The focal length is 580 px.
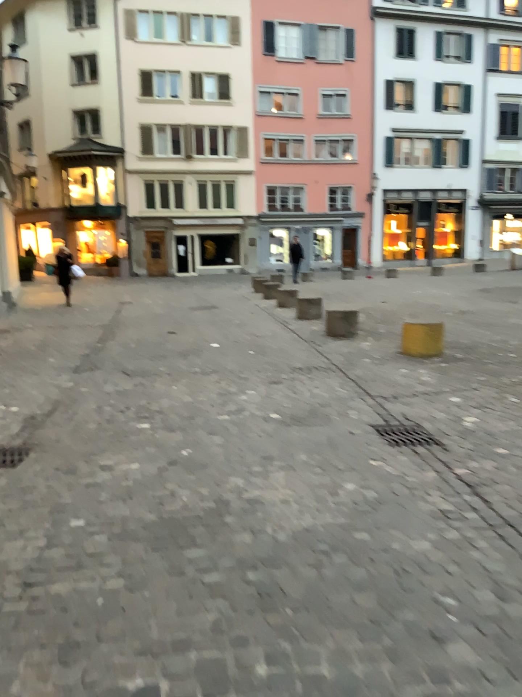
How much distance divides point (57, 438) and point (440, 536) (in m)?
2.98

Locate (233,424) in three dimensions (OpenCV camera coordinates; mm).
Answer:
(-207, 666, 4609)

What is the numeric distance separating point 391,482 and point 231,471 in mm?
974

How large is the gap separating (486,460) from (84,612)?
2.67 meters

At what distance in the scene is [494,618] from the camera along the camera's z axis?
210cm

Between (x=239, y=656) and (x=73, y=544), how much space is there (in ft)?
3.83

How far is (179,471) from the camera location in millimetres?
3633

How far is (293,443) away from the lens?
4137 mm

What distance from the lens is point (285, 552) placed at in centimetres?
257

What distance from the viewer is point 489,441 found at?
13.6 ft

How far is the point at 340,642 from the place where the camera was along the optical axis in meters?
1.96

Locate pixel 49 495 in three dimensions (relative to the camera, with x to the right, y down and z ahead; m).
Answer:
(-1.22, 0.89, 3.35)

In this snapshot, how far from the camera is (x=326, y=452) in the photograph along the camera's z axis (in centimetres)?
396

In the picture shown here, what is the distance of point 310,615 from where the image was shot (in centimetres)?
211

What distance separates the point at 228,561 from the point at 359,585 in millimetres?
570

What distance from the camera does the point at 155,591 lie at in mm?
2307

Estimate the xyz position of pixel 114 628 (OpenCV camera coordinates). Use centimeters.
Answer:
(-52, 103, 208)
